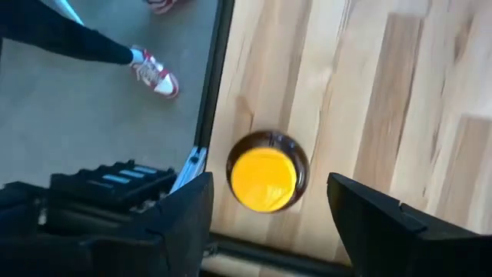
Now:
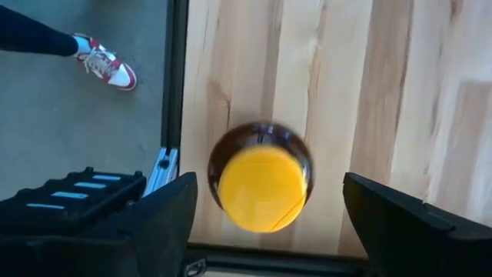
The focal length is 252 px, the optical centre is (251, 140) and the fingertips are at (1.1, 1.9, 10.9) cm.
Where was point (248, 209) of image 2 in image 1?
[251, 192]
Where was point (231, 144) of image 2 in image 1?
[247, 145]
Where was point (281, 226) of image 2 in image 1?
[274, 208]
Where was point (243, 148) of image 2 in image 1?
[252, 147]
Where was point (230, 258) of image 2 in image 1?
[239, 248]
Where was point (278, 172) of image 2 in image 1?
[275, 167]
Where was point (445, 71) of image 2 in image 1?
[447, 105]
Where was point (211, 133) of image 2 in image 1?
[235, 138]
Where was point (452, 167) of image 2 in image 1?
[450, 192]
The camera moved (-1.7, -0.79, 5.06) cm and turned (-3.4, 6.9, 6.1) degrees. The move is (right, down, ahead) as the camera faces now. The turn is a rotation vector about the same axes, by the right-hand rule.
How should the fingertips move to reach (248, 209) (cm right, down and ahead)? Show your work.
Match in image 1: (251, 192)
Lens distortion: small
Without the rotation = (251, 192) rotated by (3.4, -6.9, -6.1) degrees = (225, 178)
Parallax in y = 178 - 209 = -31 px
Pixels from centre = 178 - 140 = 38 px
Depth = (focal length * move down - pixels from centre * move ahead) / parallax = (252 * (-0.79) - 38 * 5.06) / (-31) = (-199.08 - 192.28) / (-31) = -391.36 / (-31) = 12.6 cm
Right of the camera = (x - centre x) * depth / focal length = (248 - 251) * 12.6 / 252 = -0.1 cm
Down from the camera = (y - centre y) * depth / focal length = (209 - 140) * 12.6 / 252 = 3.4 cm
Offset = (right, down, depth) - fingertips = (-0.1, 3.4, 12.6) - (1.1, 1.9, 10.9) = (-1.2, 1.5, 1.7) cm
Between the fingers? no
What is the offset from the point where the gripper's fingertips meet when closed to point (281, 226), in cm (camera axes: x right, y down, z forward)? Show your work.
Match in image 1: (274, 208)
Lens distortion: small
Without the rotation = (274, 208) rotated by (3.4, -6.9, -6.1) degrees = (250, 191)
Parallax in y = 191 - 226 = -35 px
Pixels from centre = 191 - 140 = 51 px
Depth = (focal length * move down - pixels from centre * move ahead) / parallax = (252 * (-0.79) - 51 * 5.06) / (-35) = (-199.08 - 258.06) / (-35) = -457.14 / (-35) = 13.1 cm
Right of the camera = (x - centre x) * depth / focal length = (281 - 251) * 13.1 / 252 = 1.6 cm
Down from the camera = (y - centre y) * depth / focal length = (226 - 140) * 13.1 / 252 = 4.5 cm
Offset = (right, down, depth) - fingertips = (1.6, 4.5, 13.1) - (1.1, 1.9, 10.9) = (0.5, 2.6, 2.2) cm
Between the fingers? no
